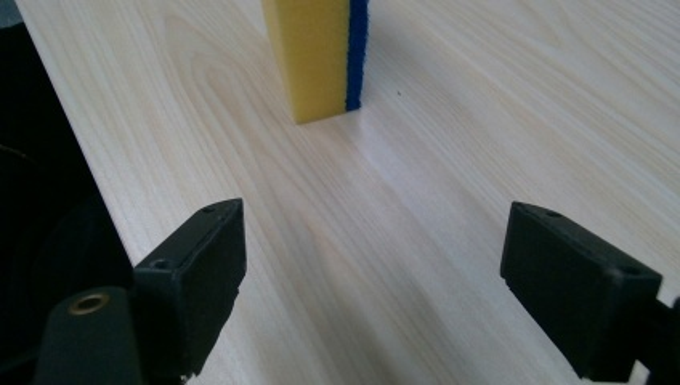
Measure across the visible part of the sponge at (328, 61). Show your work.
Physical span ≈ 3.4 cm
Edges: (278, 61), (363, 61)
Span in pixels = 363 - 278 = 85 px
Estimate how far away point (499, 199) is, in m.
0.15
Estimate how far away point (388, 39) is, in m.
0.19
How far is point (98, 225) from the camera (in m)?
0.25
